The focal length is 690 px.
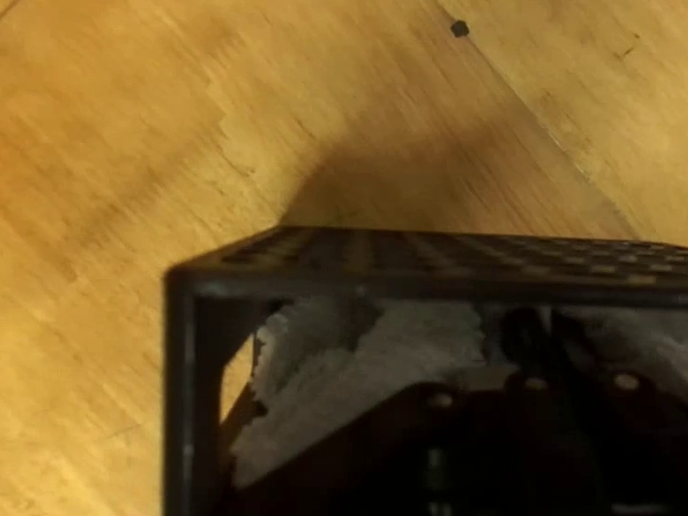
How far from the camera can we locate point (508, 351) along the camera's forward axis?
0.485ft

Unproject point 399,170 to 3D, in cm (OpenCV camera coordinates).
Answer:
(1.9, -3.0, 23.3)

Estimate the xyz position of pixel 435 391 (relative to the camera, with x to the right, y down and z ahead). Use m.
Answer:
(0.016, 0.024, 0.121)

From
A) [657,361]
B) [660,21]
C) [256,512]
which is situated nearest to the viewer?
[256,512]

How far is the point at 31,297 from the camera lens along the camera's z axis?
24.1 cm

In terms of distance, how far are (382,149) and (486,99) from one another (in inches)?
1.54

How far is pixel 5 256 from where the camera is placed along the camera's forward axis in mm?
240

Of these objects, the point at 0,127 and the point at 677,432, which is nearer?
the point at 677,432

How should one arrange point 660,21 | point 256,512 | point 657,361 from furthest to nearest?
1. point 660,21
2. point 657,361
3. point 256,512

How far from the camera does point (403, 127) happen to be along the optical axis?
0.231 meters

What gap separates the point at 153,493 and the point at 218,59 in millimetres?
150

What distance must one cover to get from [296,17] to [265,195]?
0.195ft

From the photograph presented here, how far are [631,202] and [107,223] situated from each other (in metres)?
0.179

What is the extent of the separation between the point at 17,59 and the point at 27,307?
3.17 inches

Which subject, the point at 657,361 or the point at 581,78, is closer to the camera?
the point at 657,361

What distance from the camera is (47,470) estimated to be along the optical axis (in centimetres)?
24.7

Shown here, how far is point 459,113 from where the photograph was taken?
230mm

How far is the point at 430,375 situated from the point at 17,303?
0.520 ft

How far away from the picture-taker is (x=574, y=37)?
22.6cm

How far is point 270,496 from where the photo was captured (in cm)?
9.7

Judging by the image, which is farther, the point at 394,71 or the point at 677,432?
the point at 394,71

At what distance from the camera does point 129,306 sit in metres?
0.240

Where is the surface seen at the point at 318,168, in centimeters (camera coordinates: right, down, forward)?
(-0.8, -3.0, 23.3)
